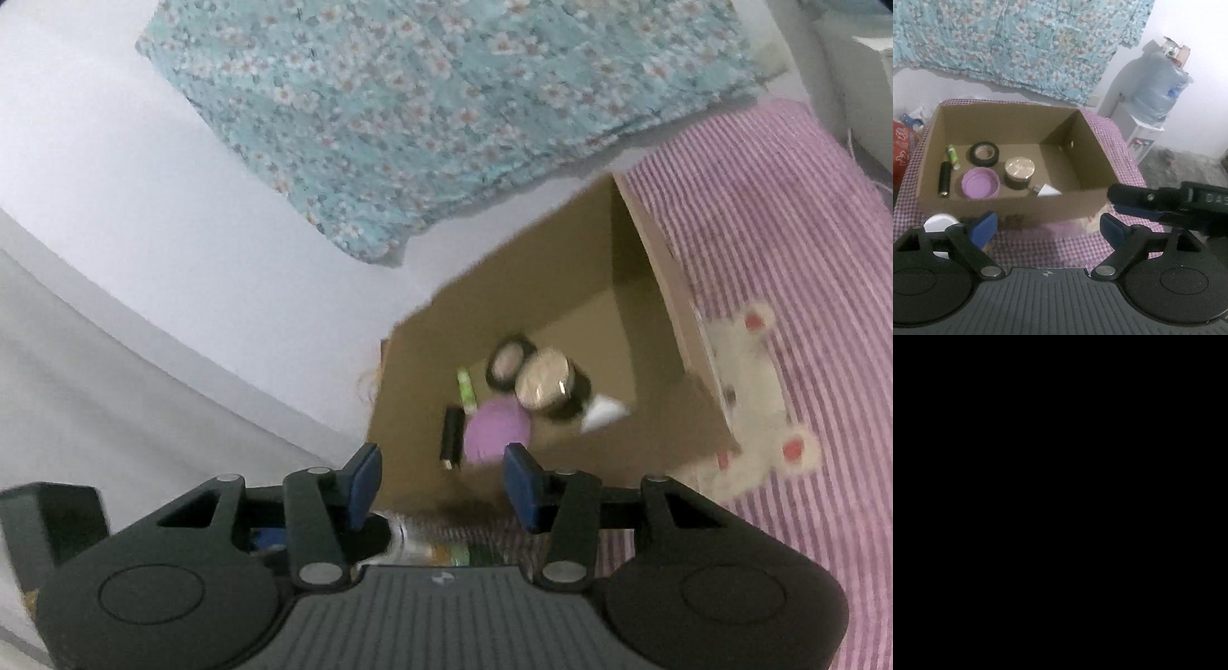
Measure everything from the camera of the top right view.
[request] Give me the range from the camera to the purple lid near x=981, y=182. Give it in centimeters.
[reply] 34.1
[request] Camera distance of the jar near x=1019, y=172? Give it in centimeters.
[reply] 34.8
[request] please estimate depth for pixel x=1028, y=179
Give it in centimeters.
[reply] 35.9
